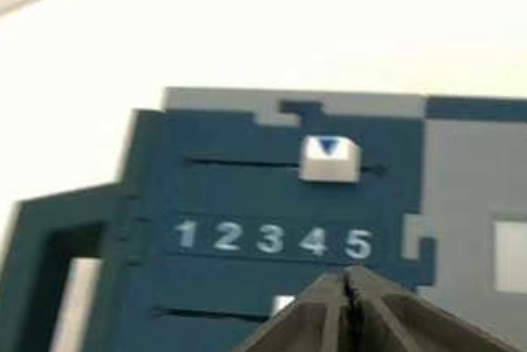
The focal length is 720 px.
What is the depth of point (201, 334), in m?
0.235
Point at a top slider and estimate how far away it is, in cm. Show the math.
Position in the image: (327, 158)
Edge pixels: (300, 159), (360, 159)
Apparent size = 360 − 300 = 60 px
Real size ≈ 2.0 cm
Depth = focal length × real size ÷ apparent size = 720 × 2.0 ÷ 60 = 24.0 cm
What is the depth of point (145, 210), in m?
0.256
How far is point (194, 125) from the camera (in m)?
0.269
